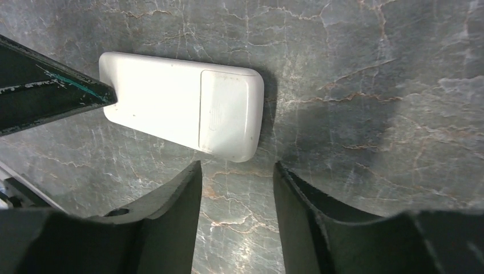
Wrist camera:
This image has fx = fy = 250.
the thin white plastic battery cover width estimate: 5.2 centimetres
the thin white plastic battery cover observed depth: 15.0 centimetres
